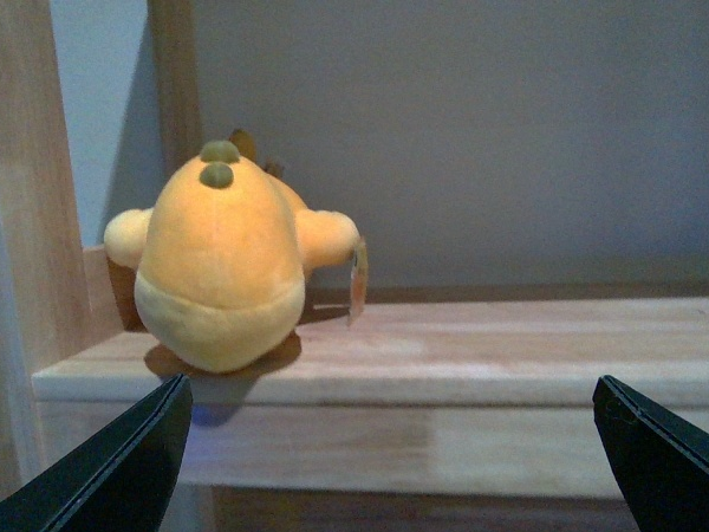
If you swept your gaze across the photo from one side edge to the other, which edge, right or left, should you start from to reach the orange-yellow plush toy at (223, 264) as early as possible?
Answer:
left
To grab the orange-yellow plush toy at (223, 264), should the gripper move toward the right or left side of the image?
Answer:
left
